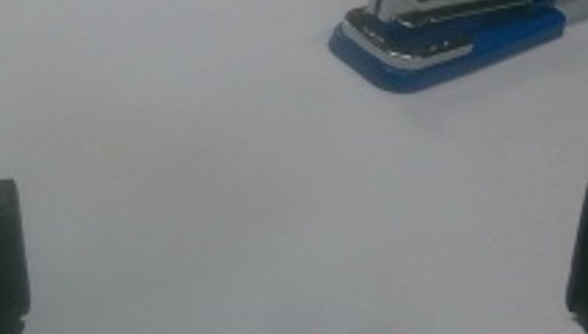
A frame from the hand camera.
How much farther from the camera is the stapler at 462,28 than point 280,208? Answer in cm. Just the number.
9.0
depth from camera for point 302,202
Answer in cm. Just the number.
22.3
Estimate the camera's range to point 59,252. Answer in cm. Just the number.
19.1
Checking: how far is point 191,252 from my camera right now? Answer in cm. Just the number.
19.8
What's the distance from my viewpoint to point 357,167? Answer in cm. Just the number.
24.2
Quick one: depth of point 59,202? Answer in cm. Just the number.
20.7
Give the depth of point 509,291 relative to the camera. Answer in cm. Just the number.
20.4
